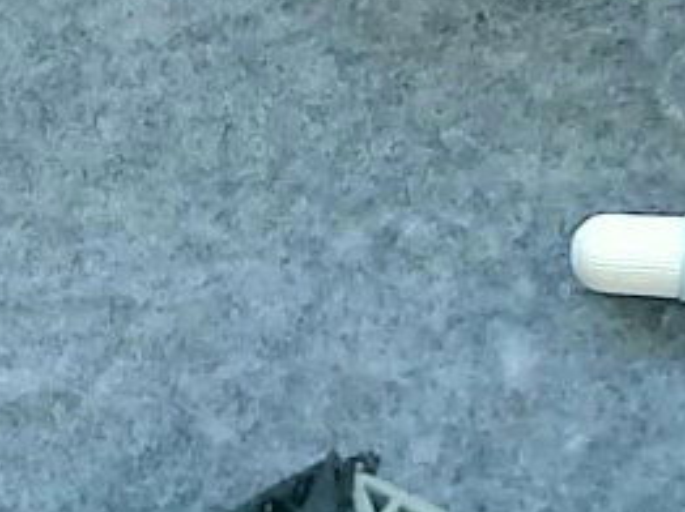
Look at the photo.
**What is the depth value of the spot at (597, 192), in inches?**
Roughly 7.5in

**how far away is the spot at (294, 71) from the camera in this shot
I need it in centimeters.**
Roughly 21.4cm

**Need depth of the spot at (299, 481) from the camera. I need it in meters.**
Roughly 0.135m

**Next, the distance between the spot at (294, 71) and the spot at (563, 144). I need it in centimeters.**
Roughly 5.1cm

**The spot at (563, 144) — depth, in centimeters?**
Roughly 19.6cm

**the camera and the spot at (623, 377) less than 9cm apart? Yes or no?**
No

